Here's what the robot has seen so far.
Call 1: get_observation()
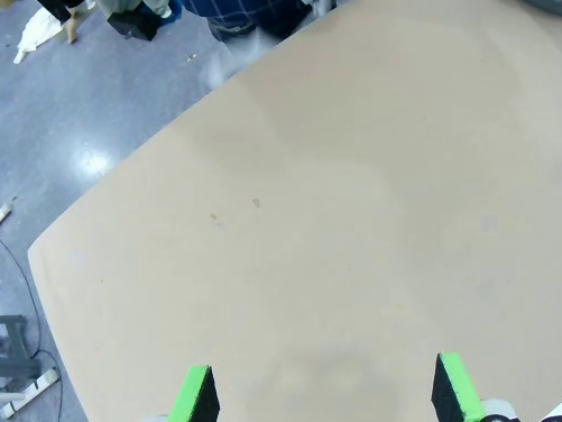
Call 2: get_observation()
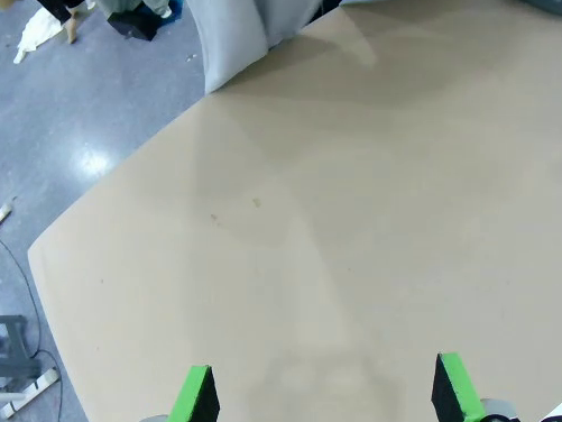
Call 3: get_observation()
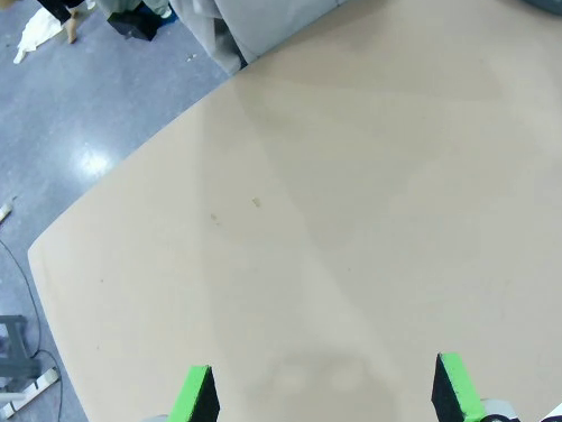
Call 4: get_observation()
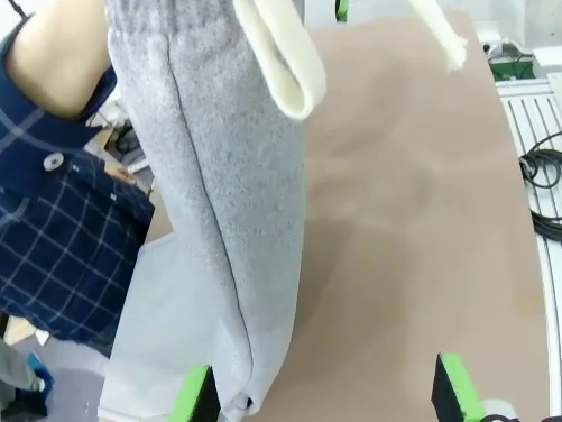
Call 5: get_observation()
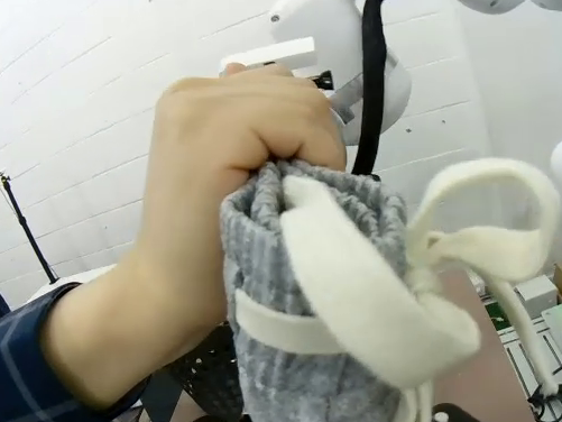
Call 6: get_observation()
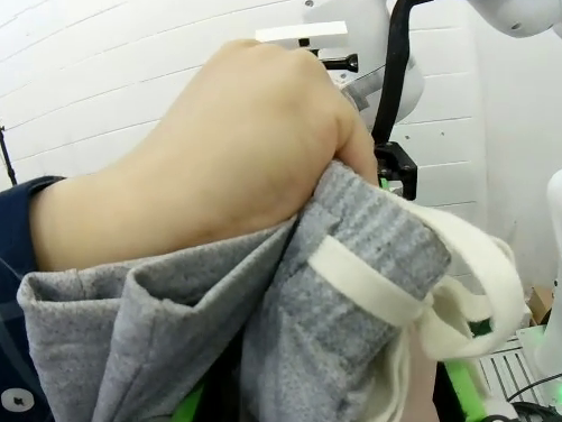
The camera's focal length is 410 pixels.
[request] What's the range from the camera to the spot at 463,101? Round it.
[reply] 145 cm.
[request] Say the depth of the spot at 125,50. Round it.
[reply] 157 cm.
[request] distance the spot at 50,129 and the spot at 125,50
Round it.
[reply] 56 cm.
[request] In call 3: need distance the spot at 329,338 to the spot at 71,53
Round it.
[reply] 230 cm.
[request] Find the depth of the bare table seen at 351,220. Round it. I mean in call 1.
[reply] 45 cm.
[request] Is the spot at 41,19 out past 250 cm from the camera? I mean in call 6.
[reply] No.
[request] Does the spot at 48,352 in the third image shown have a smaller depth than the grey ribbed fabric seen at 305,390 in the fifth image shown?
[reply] No.
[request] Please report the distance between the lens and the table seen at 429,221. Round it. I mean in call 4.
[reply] 49 cm.
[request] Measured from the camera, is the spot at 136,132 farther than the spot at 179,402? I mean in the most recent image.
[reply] Yes.
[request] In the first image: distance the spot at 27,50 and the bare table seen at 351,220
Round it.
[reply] 268 cm.
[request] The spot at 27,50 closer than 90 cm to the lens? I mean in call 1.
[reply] No.
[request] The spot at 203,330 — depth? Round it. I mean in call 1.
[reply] 46 cm.
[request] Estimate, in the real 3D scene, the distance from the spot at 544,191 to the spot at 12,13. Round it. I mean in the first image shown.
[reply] 358 cm.
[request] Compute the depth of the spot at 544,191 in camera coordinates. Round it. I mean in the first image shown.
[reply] 40 cm.
